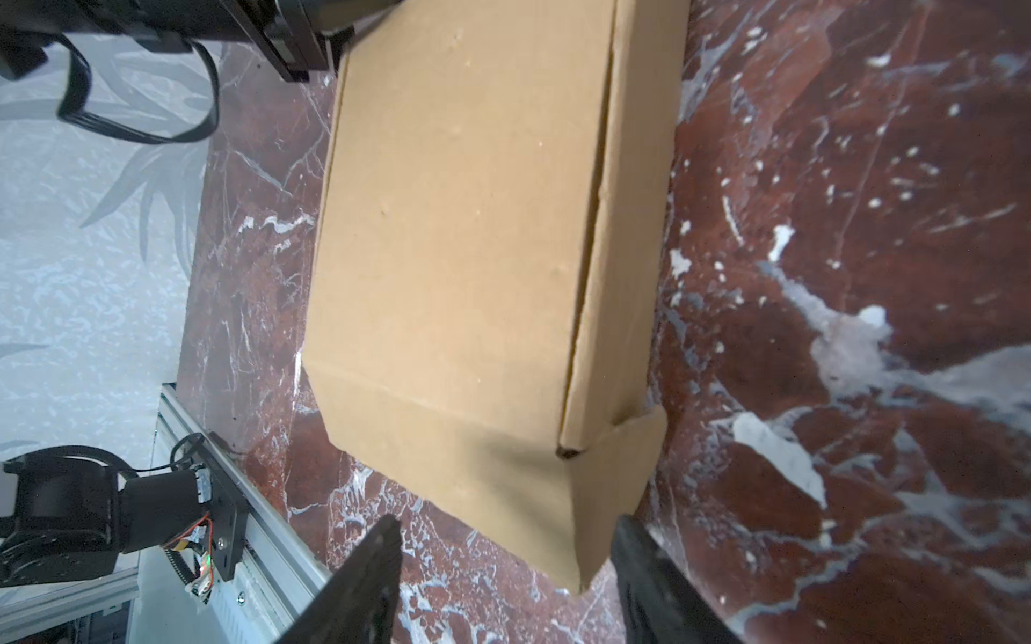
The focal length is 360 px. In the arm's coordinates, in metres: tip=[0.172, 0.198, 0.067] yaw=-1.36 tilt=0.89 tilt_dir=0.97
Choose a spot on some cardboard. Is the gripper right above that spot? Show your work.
Cardboard: at (478, 338)
Going straight down, the gripper lands at: (528, 517)
Offset right in the picture ≈ -0.012 m
Offset up in the picture ≈ 0.049 m
Picture right, in the arm's axes = (cos(yaw), sin(yaw)) = (cos(-1.36), sin(-1.36)) = (0.209, -0.978)
Picture up, in the arm's axes = (-sin(yaw), cos(yaw)) = (0.978, 0.209)
Move = offset right × picture right + offset up × picture up = -0.012 × (0.209, -0.978) + 0.049 × (0.978, 0.209) = (0.045, 0.022) m
Goal = tip + move = (0.172, 0.198) + (0.045, 0.022) = (0.217, 0.220) m
Length of the move = √(0.045² + 0.022²) = 0.050 m
Lined up (within 0.02 m)? 0.050 ≥ 0.02, so no
